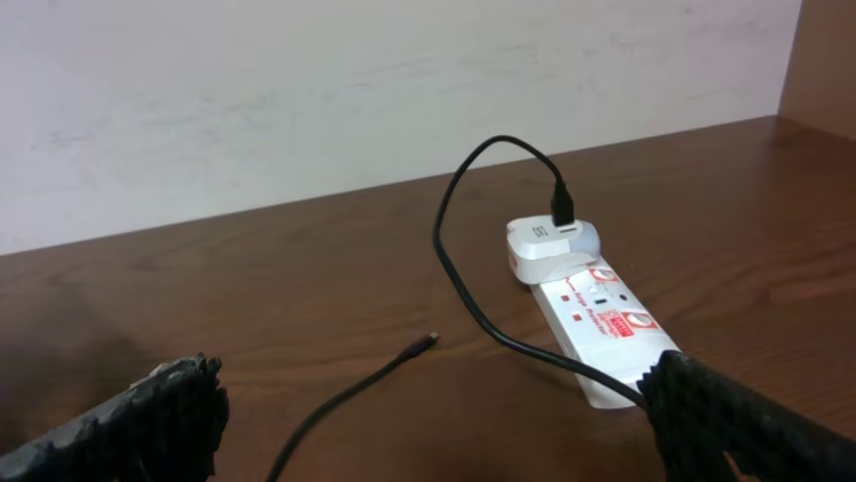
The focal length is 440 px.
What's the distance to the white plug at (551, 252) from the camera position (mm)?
330 mm
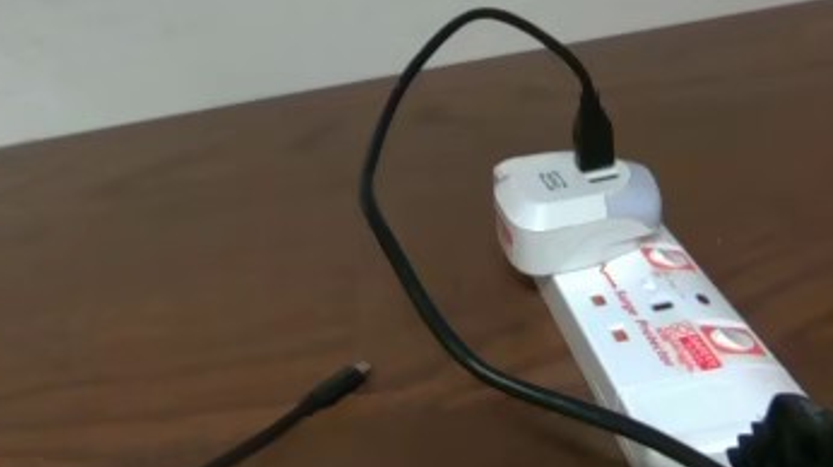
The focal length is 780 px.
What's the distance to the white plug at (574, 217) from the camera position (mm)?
330 mm
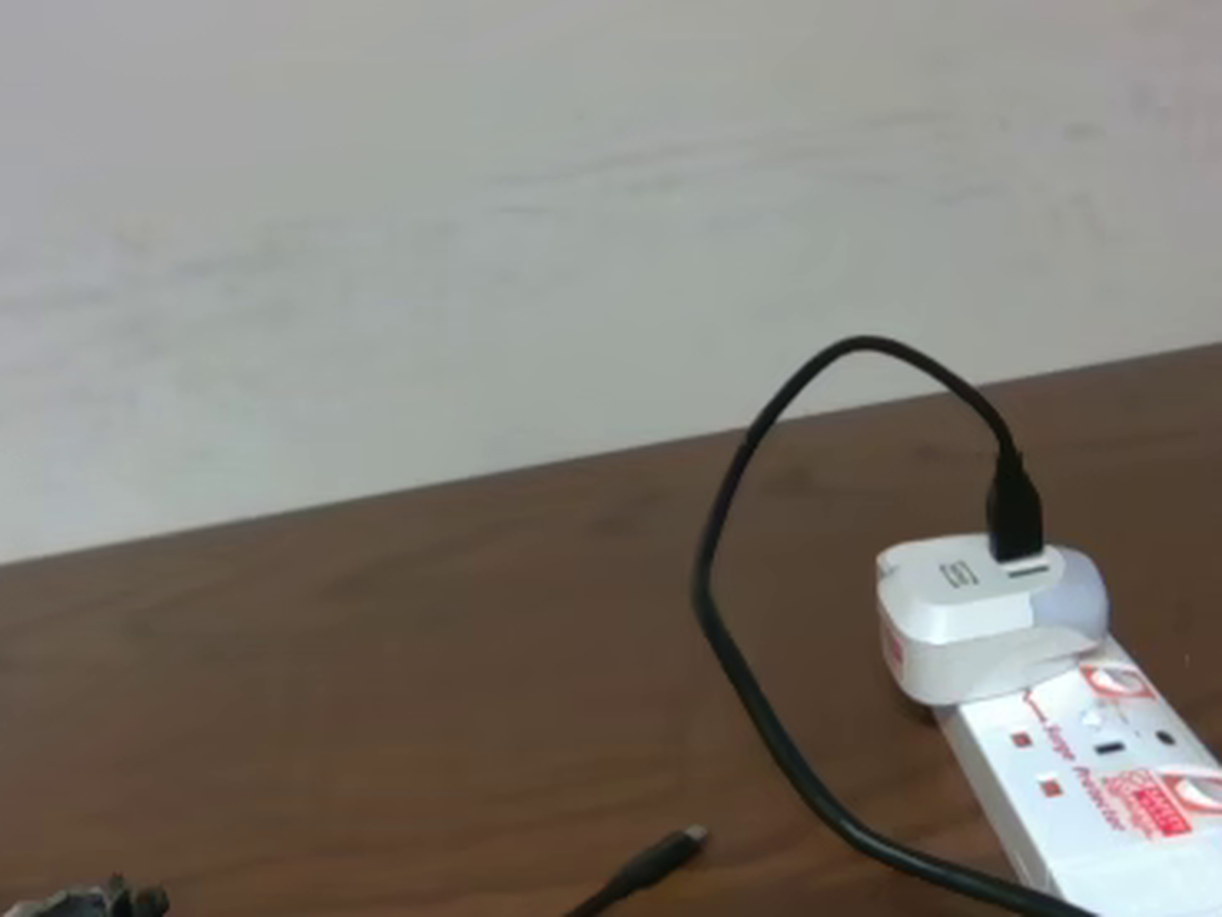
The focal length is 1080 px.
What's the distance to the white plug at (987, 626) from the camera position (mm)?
330 mm
